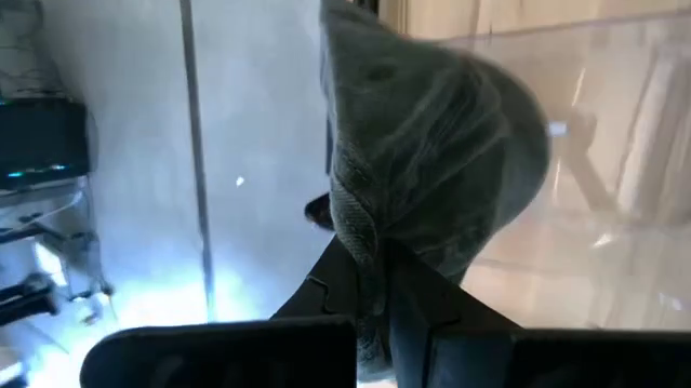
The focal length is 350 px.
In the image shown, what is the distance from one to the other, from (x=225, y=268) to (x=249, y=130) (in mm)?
828

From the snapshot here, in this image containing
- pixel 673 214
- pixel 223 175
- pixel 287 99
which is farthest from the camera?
pixel 223 175

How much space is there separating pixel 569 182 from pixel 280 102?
1336 mm

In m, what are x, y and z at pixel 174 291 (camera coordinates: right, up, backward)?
(-1.117, -0.637, -2.281)

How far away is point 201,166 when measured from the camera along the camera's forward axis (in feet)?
6.051

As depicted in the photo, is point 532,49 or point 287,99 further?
point 287,99

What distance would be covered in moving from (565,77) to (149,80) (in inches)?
81.76

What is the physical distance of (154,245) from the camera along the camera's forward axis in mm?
2255

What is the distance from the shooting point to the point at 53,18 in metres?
2.171

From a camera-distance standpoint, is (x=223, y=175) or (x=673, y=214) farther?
(x=223, y=175)

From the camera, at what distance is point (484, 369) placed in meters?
0.043

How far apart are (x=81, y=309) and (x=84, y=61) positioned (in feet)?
6.519

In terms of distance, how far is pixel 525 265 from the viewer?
341 millimetres

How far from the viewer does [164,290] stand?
7.667 ft

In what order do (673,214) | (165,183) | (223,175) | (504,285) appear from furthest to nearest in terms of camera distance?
(165,183)
(223,175)
(504,285)
(673,214)

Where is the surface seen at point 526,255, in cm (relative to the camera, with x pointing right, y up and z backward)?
(17.7, -6.0, -33.9)

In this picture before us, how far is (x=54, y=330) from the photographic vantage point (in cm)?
311.6

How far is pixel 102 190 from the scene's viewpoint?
7.870 ft

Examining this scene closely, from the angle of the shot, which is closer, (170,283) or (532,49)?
(532,49)

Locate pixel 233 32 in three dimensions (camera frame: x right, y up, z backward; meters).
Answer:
(-0.492, 0.705, -1.532)

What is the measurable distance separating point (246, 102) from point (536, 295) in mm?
1491

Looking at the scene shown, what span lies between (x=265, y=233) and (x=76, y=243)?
1931 millimetres

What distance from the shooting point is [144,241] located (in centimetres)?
230.2
